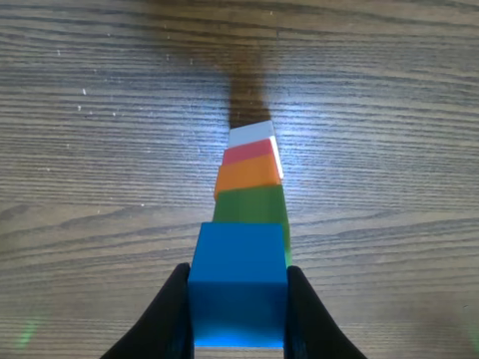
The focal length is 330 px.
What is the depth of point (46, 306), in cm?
27.8
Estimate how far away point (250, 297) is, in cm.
7.9
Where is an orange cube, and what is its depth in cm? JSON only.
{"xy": [260, 168], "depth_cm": 14.4}
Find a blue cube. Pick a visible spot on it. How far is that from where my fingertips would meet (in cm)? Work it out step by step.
Where the fingertips would meet: at (244, 283), depth ≈ 9.9 cm
Blue cube: at (237, 282), depth ≈ 7.8 cm
Forward = object depth − fingertip depth = 7.8 − 9.9 = -2.1 cm
Right of the fingertips ≈ -0.2 cm
Down from the fingertips ≈ -0.7 cm
Straight-line distance = √(forward² + right² + down²) = √((-2.1)² + (-0.2)² + (-0.7)²) = 2.2 cm
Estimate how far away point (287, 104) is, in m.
0.191
